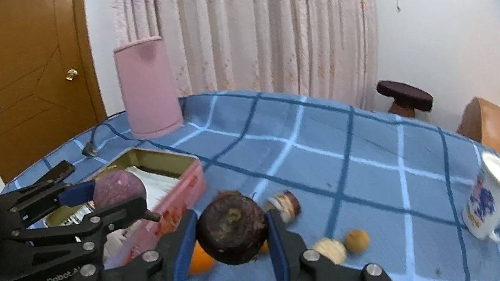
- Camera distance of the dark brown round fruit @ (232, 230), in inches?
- ~4.1 inches
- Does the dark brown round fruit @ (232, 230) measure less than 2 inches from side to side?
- yes
